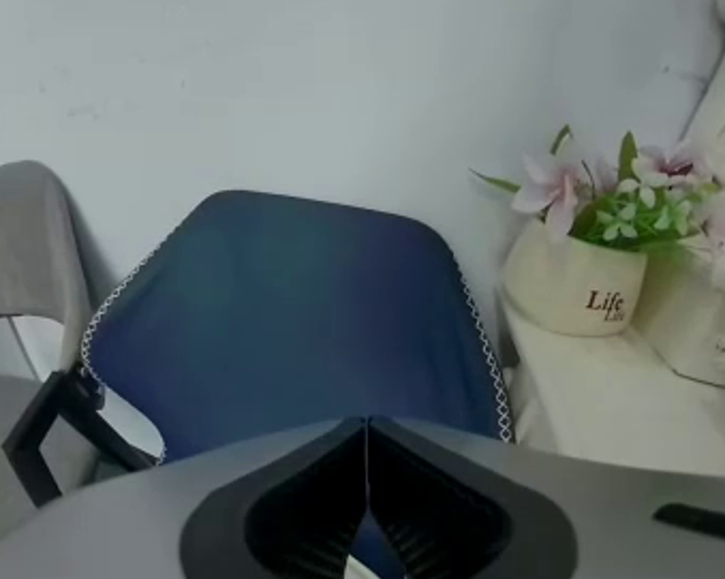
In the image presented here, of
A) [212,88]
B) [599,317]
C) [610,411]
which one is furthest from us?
[212,88]

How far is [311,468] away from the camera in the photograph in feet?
0.260

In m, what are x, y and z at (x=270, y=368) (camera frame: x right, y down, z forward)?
(-0.090, 0.078, 0.308)

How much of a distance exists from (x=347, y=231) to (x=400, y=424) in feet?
0.775

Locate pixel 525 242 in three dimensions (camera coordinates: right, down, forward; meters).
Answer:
(0.142, -0.040, 0.262)

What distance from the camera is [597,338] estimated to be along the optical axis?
242mm

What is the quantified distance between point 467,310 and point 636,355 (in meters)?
0.155

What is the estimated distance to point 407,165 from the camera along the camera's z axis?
0.301 metres

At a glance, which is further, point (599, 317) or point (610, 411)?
point (599, 317)

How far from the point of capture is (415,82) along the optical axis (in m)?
0.264

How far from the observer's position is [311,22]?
250mm

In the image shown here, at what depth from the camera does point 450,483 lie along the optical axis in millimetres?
70

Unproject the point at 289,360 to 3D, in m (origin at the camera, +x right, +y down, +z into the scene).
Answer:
(-0.070, 0.068, 0.304)

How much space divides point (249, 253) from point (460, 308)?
214mm

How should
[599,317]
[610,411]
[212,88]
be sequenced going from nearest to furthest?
1. [610,411]
2. [599,317]
3. [212,88]

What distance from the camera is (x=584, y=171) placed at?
256mm

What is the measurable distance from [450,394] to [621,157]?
0.806ft

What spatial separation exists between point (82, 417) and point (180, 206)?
0.302 meters

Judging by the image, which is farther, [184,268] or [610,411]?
[184,268]

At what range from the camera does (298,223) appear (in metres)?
0.318

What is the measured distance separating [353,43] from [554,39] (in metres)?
0.190

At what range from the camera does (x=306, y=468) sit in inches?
3.05

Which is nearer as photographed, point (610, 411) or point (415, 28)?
point (610, 411)
